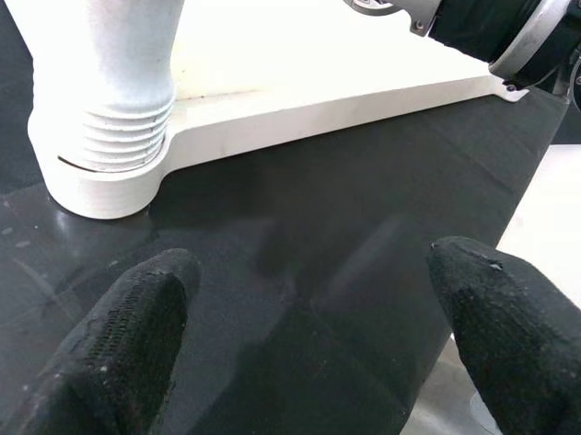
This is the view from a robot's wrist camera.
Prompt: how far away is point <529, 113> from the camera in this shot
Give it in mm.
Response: 409

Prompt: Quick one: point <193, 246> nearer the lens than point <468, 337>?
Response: no

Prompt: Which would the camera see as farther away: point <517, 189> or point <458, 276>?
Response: point <517, 189>

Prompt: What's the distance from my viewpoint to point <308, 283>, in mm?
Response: 185

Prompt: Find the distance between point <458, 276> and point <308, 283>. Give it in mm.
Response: 106

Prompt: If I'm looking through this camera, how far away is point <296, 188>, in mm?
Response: 213

